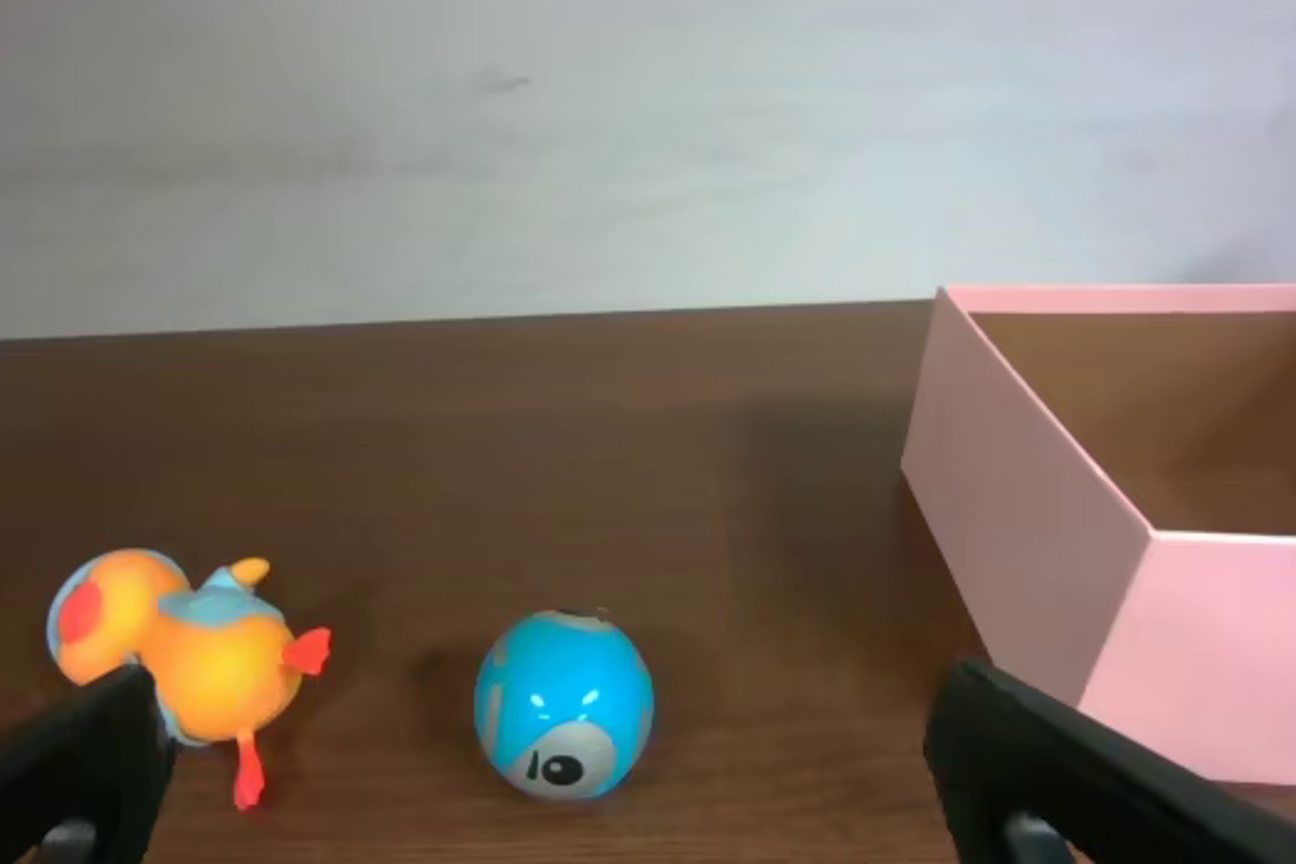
[request] If I flick the orange toy sideways toward whichever left-or-right border of the image is closest, does it go right or left?
[reply] left
[request] Suppose the ball was accidentally set down in the orange toy's spot. To return it, should it go left or right in this view?
[reply] right
